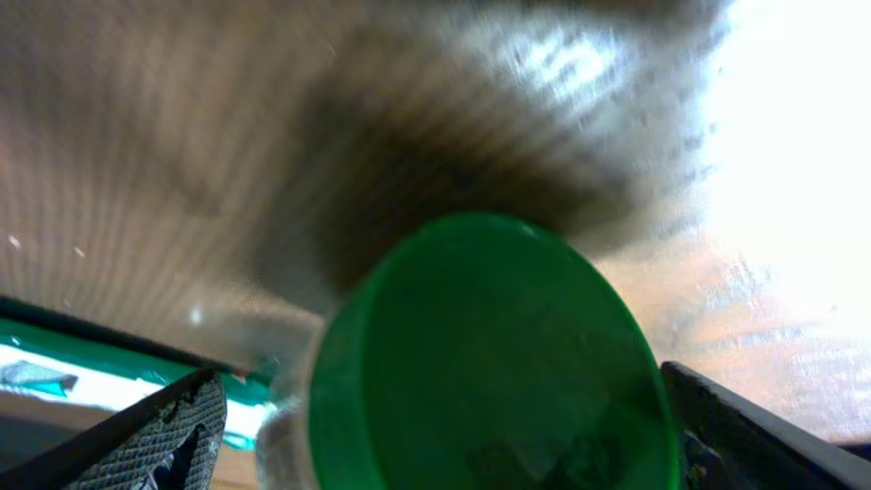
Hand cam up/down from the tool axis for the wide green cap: up
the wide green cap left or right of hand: right
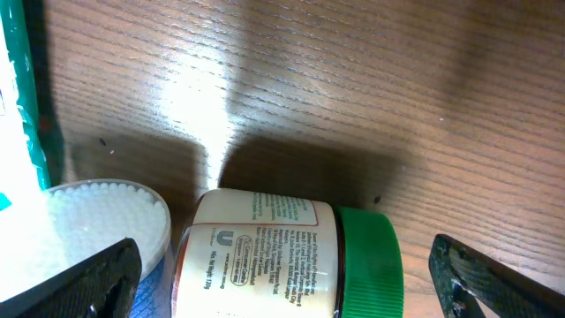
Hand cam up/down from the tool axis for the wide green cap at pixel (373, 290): down
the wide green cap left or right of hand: right
